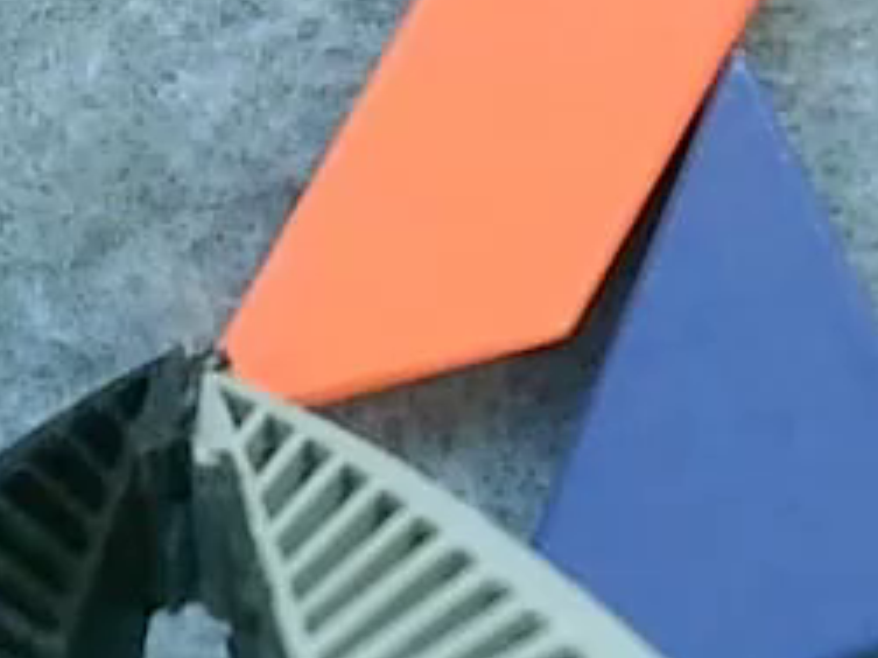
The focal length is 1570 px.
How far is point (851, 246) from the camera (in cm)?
13.4
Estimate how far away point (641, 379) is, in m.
0.127
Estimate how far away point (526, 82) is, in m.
0.132
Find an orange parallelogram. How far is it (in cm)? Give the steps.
Pixel: (533, 127)
Edge pixels: (401, 29), (660, 175)
Apparent size = sqrt((660 - 401)^2 + (175 - 29)^2) = 297 px
Real size ≈ 2.5 cm
Depth = focal length * real size / apparent size = 1570 * 2.5 / 297 = 13.2 cm
